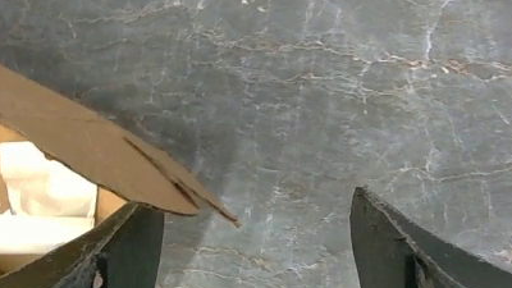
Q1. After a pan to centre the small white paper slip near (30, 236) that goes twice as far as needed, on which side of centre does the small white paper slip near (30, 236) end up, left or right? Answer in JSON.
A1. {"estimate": "right"}

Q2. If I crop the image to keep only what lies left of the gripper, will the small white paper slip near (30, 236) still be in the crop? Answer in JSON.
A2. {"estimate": "yes"}

